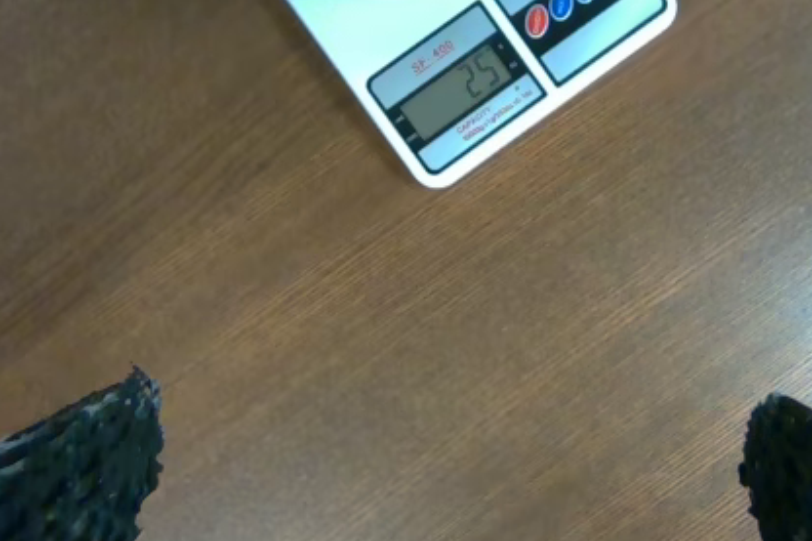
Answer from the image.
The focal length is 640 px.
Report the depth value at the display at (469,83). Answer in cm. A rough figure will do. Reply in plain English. I'd say 30 cm.
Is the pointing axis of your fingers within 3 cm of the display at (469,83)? yes
